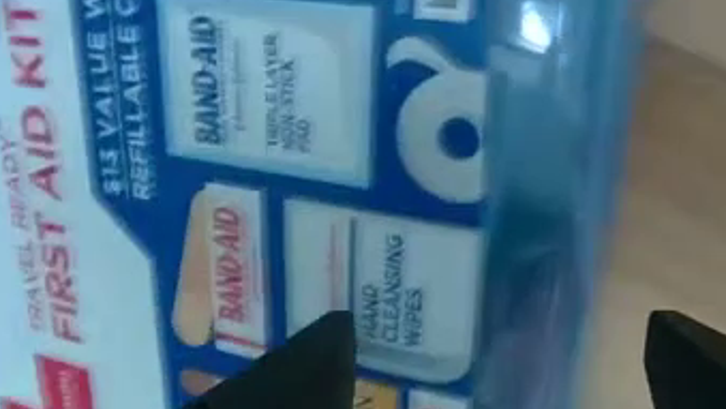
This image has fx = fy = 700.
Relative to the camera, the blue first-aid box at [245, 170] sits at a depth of 11.8 centimeters.
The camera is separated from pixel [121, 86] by 12.4 centimeters.
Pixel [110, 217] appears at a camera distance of 13.3 centimeters.
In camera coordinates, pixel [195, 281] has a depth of 12.7 centimeters.
